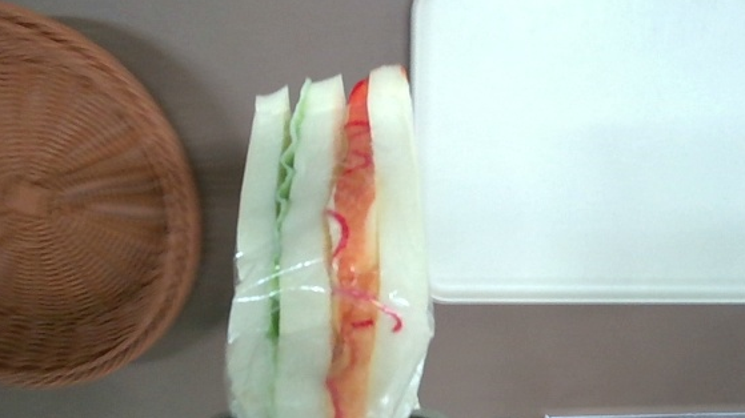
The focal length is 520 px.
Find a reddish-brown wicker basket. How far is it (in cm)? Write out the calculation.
Pixel: (64, 197)
Endpoints: (86, 39), (86, 380)
Span in pixels = 380 − 39 = 341 px
Real span ≈ 25.6 cm
Depth = focal length × real span ÷ span in pixels = 520 × 25.6 ÷ 341 = 39.0 cm
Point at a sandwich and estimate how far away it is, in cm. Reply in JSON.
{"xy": [328, 290], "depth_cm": 11.8}
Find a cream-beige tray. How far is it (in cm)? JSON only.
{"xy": [624, 131], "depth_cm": 41.1}
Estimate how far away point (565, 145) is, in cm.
41.3
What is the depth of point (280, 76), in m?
0.401
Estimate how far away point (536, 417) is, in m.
0.486
